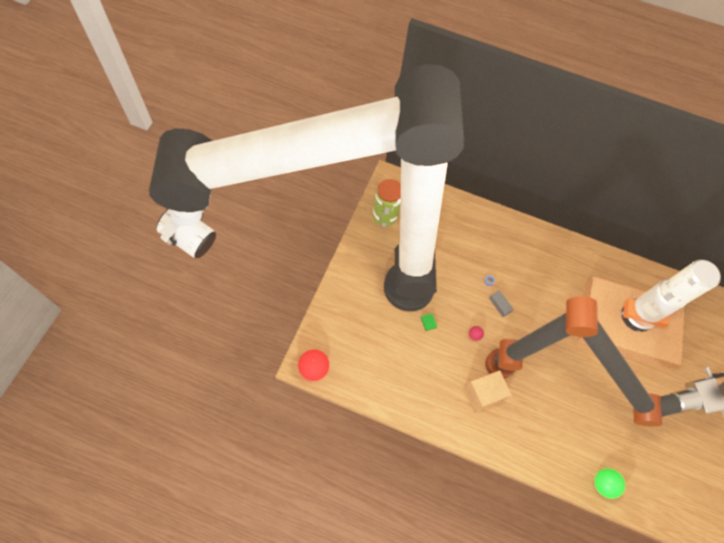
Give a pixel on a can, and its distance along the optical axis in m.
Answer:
[690,282], 1.187 m

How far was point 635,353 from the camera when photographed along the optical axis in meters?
1.416

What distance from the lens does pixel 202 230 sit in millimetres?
1193

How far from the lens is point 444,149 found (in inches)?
33.28

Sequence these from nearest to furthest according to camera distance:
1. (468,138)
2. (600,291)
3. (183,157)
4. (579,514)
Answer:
(183,157)
(600,291)
(468,138)
(579,514)

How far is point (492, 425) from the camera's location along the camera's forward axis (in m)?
1.357

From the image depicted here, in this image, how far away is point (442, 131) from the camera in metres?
0.806

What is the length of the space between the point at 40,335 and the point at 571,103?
1.922m

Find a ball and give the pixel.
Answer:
[609,483]

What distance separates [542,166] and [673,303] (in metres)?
0.545

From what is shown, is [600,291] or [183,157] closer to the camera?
[183,157]

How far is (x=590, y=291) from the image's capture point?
4.838 ft

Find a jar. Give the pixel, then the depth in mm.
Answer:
[387, 203], 1457 mm

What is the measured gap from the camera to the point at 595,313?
1.040m

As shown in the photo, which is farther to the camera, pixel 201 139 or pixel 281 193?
pixel 281 193

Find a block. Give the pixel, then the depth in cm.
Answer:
(500,303), 146.8 cm

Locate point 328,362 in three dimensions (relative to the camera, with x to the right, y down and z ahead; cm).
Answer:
(-8.2, 22.5, 135.1)

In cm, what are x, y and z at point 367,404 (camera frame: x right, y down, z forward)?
(1.5, 33.2, 135.9)

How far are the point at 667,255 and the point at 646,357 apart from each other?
0.474 metres

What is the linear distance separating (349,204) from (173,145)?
1386mm

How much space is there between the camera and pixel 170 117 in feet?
8.073
